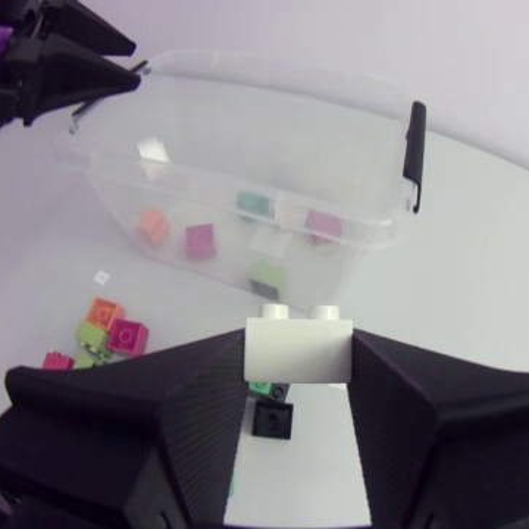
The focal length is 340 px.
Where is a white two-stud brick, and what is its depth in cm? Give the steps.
Pixel: (297, 346)
Endpoints: (296, 383), (299, 319)
Size in pixels = √((299 − 296)² + (383 − 319)²) = 64 px
Physical size ≈ 1.9 cm
Distance from the camera = focal length × physical size / size in pixels = 340 × 1.9 / 64 = 10.1 cm
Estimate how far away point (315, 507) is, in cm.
21.8
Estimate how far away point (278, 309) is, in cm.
10.0
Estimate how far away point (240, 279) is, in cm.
31.4
